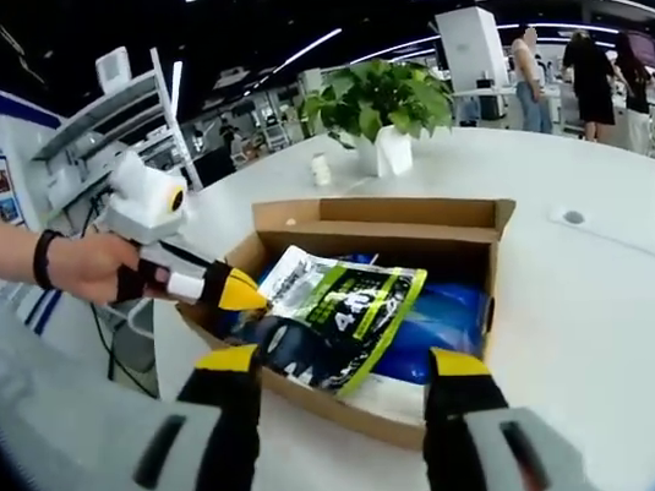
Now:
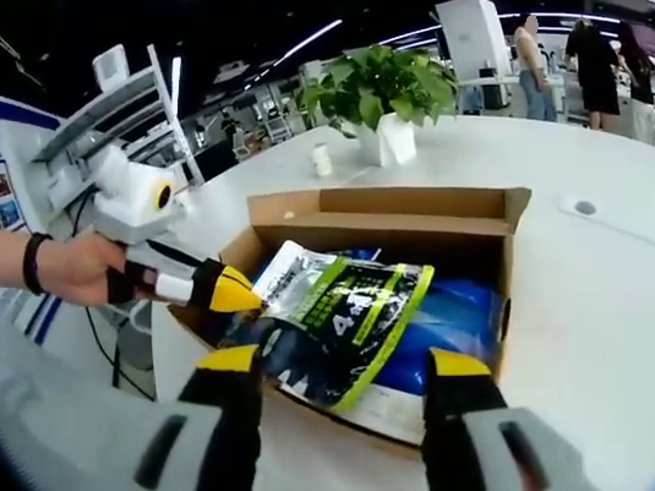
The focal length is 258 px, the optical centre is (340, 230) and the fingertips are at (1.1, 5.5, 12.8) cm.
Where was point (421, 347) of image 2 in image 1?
[416, 342]
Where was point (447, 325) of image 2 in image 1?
[438, 322]
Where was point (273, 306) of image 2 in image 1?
[278, 306]
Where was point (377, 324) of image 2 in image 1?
[375, 321]
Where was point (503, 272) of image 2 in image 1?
[489, 276]
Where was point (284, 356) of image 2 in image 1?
[290, 350]
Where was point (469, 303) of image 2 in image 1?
[458, 303]
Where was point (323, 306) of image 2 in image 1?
[326, 305]
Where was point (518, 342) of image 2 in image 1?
[503, 339]
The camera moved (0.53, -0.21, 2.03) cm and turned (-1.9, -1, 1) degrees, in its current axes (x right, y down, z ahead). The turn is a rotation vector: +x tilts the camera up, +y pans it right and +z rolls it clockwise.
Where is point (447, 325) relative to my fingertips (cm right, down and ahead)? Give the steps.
In image 1: (438, 322)
Lens distortion: large, but it mostly cancels out here
Corrected for the turn = (438, 322) rotated by (1.9, 1, -1) degrees = (444, 311)
Disparity in y = 311 - 325 = -14 px
Pixels from centre = 311 - 230 = 81 px
Depth = (focal length * move down - pixels from centre * move ahead) / disparity = (258 * (-0.21) - 81 * 2.03) / (-14) = (-54.18 - 164.43) / (-14) = -218.61 / (-14) = 15.6 cm
Right of the camera: about 7.2 cm
Down from the camera: about 6.4 cm
From the fingertips = (right, down, depth) - fingertips = (7.2, 6.4, 15.6) - (1.1, 5.5, 12.8) = (6.1, 0.9, 2.8) cm
Would closing now pinch that exact spot? no
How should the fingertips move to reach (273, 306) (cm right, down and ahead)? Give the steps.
In image 1: (278, 306)
Lens distortion: small
Corrected for the turn = (278, 306) rotated by (1.9, 1, -1) degrees = (285, 298)
Disparity in x = 285 - 273 = 12 px
Pixels from centre = 285 - 340 = -55 px
Depth = (focal length * move right - pixels from centre * move ahead) / disparity = (258 * 0.53 - (-55) * 2.03) / 12 = (136.74 - (-111.65)) / 12 = 248.39 / 12 = 20.7 cm
Right of the camera: about -5.7 cm
Down from the camera: about 6.5 cm
From the fingertips = (right, down, depth) - fingertips = (-5.7, 6.5, 20.7) - (1.1, 5.5, 12.8) = (-6.8, 1.0, 7.9) cm
Would closing now pinch that exact spot? no
